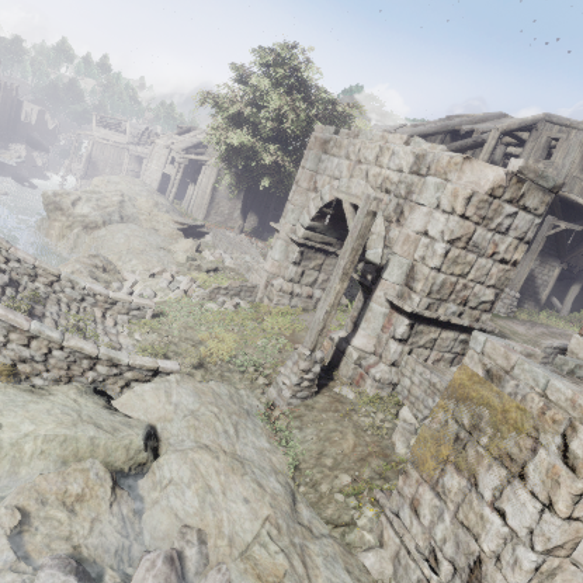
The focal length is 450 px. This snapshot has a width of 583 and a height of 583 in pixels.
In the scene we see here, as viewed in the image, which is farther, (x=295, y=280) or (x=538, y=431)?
(x=295, y=280)

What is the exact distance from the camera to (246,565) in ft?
21.2

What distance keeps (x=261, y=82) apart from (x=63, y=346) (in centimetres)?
2593

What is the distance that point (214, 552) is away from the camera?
260 inches

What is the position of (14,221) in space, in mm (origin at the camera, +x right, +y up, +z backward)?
(-17284, 4399, -26377)

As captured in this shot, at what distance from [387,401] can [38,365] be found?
7.72 meters

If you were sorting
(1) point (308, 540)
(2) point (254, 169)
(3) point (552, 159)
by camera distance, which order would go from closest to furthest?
(1) point (308, 540) < (3) point (552, 159) < (2) point (254, 169)

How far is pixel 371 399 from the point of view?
1056cm

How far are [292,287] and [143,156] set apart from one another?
54.4 m

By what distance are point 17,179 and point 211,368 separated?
46.1 metres

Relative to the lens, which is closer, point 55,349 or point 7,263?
point 55,349

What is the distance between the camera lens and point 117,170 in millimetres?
63208

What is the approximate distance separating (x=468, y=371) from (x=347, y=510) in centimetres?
328

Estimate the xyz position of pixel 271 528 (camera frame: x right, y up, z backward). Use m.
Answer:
(-0.32, -3.64, -6.89)

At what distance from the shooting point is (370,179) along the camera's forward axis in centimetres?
1280

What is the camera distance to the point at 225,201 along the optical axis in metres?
39.1

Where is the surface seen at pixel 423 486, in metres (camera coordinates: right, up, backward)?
(1.87, -2.81, -6.70)

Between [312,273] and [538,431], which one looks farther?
[312,273]

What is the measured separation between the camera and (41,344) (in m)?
8.74

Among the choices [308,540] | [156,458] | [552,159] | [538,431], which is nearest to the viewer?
[538,431]

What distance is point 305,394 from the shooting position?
10.3m

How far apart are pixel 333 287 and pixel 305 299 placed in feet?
20.5

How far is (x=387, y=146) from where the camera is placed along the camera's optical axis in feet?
40.9
